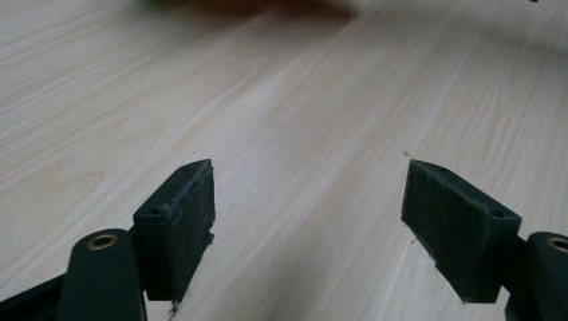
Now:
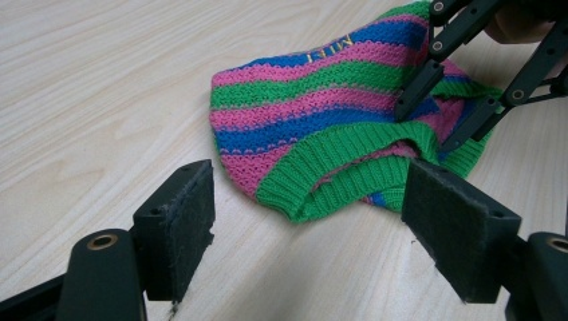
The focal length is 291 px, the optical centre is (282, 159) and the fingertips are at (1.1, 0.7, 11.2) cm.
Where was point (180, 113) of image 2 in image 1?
[184, 112]
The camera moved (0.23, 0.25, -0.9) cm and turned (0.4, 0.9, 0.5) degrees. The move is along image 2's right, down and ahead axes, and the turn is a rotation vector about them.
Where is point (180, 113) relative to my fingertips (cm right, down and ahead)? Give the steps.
In image 1: (184, 112)
Lens distortion: small
Corrected for the turn = (184, 112) rotated by (-0.4, -0.9, -0.5) degrees = (179, 115)
Disparity in y = 115 − 113 = 2 px, too small to triangulate
Depth ≈ 18.9 cm
Right of the camera = (x − centre x) × depth / focal length = (180 − 282) × 18.9 / 291 = -6.6 cm
Down from the camera = (y − centre y) × depth / focal length = (113 − 159) × 18.9 / 291 = -3.0 cm
From the fingertips = (right, down, depth) − fingertips = (-6.6, -3.0, 18.9) − (1.1, 0.7, 11.2) = (-7.7, -3.7, 7.7) cm
Would closing now pinch that exact spot? no
